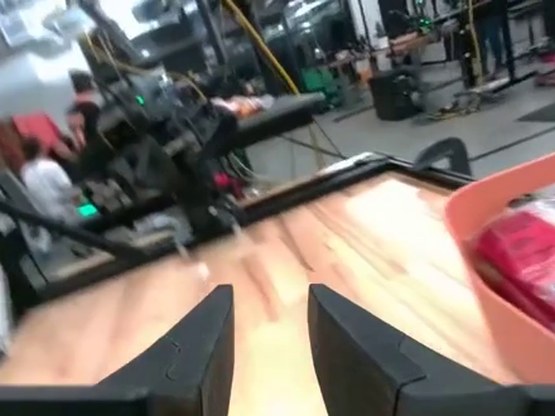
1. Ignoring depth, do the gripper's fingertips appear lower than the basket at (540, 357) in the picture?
No.
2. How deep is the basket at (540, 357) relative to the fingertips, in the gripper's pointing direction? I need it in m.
About 0.097 m.
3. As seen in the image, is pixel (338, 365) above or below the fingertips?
Below.
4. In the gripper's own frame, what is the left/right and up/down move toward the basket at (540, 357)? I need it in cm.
Right 16.4 cm, down 9.5 cm.
